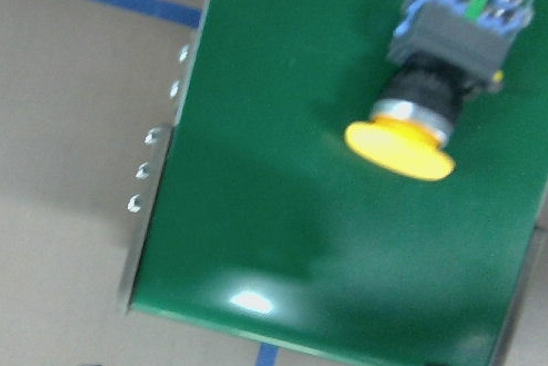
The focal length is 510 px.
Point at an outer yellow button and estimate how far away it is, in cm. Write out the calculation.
Location: (400, 146)
Edge pixels: (347, 129), (453, 164)
Apparent size = √((453 - 347)² + (164 - 129)²) = 112 px
Real size ≈ 4.5 cm
Depth = focal length · real size / apparent size = 510 · 4.5 / 112 = 20.5 cm
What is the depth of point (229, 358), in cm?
28.5
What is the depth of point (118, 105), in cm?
27.4
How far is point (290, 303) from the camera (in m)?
0.220
